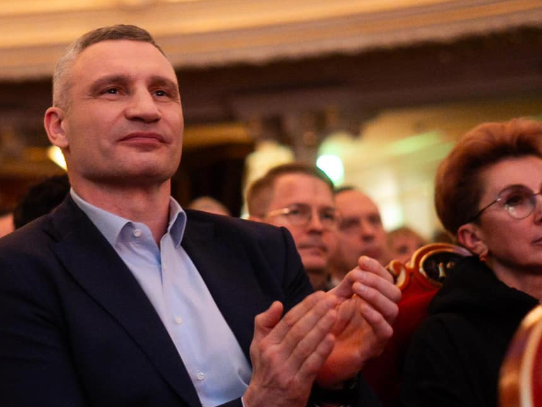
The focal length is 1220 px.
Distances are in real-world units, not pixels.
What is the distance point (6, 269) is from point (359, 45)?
745 cm

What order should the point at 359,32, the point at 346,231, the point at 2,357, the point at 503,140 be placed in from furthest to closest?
the point at 359,32 > the point at 346,231 > the point at 503,140 > the point at 2,357

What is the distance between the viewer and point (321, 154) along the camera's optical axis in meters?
9.77

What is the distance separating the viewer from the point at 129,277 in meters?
1.67

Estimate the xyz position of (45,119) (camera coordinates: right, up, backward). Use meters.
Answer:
(-0.34, 0.13, -1.82)

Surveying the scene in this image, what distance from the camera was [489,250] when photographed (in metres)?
2.27

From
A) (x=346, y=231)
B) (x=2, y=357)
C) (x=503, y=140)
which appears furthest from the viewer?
(x=346, y=231)

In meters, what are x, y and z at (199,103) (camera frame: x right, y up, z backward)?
(-0.58, 0.82, -10.00)

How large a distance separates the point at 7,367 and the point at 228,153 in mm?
10317

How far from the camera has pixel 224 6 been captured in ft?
30.9

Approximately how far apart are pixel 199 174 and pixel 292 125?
2.77 meters

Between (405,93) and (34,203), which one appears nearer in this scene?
(34,203)

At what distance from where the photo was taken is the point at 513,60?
9280mm

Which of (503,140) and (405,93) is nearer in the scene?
(503,140)

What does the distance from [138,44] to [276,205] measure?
4.80 feet

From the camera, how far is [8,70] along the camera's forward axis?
30.6ft

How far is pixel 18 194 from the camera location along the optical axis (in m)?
13.1

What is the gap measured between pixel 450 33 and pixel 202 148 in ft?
12.9

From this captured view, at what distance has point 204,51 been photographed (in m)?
9.19

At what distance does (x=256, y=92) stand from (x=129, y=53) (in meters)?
8.02

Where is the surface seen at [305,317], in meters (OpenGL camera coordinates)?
(0.04, -0.13, -1.43)

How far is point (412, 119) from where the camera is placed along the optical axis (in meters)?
10.6

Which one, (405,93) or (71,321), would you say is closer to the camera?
(71,321)
